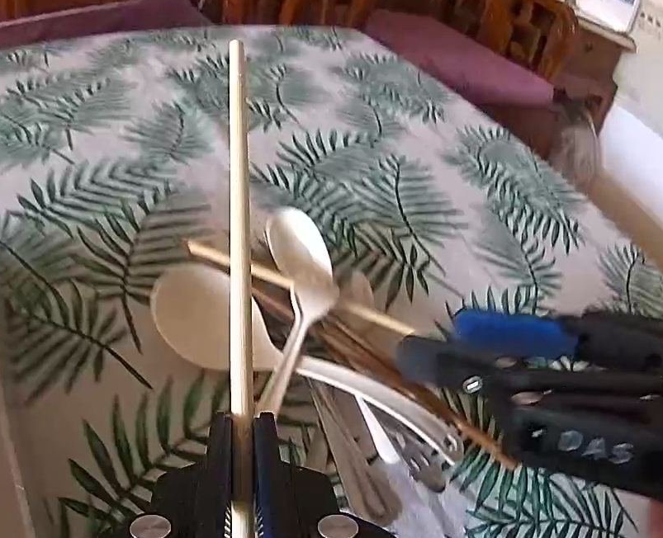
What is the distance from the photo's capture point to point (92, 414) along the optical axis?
0.203m

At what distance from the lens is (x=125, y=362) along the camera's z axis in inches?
9.00

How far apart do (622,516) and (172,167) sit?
1.237ft

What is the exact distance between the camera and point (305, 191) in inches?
14.53

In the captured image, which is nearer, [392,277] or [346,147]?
[392,277]

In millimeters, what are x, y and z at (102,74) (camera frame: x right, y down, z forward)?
(-228, -207, 461)

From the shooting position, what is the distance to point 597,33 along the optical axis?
134.0 cm

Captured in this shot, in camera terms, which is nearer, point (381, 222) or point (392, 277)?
point (392, 277)

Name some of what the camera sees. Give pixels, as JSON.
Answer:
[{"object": "slim wooden chopstick", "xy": [236, 235]}]

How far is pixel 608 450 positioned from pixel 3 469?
0.221 metres

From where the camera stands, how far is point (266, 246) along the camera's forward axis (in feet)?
1.023

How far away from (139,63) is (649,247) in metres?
1.723

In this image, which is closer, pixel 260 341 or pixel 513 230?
pixel 260 341

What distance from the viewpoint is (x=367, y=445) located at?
22.8 centimetres

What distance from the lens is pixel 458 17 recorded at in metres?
1.423

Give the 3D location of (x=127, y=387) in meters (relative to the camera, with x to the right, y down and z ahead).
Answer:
(-0.094, 0.055, 0.219)

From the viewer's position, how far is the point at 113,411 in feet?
0.682

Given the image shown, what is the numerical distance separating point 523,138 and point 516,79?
0.151m
